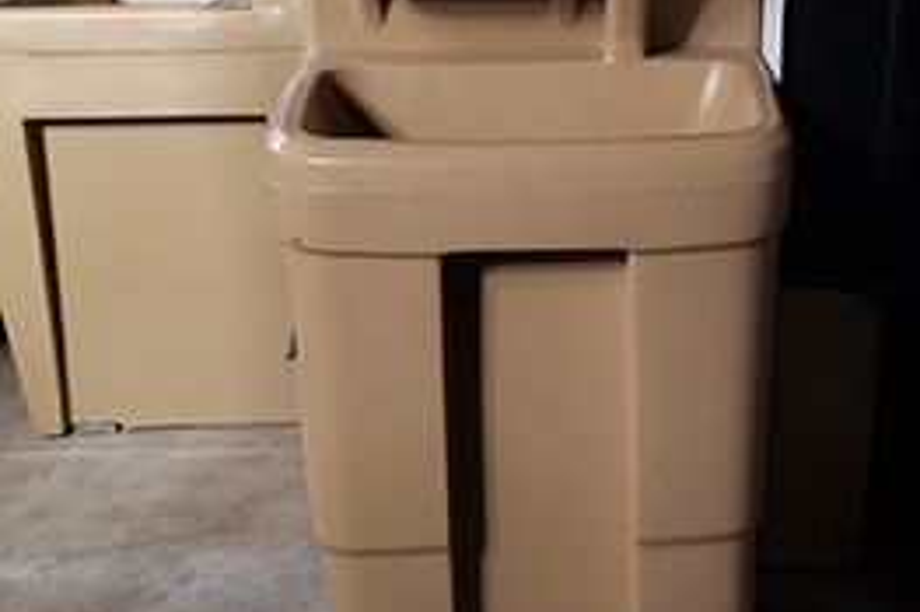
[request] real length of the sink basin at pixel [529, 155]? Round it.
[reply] 0.5 meters end to end.
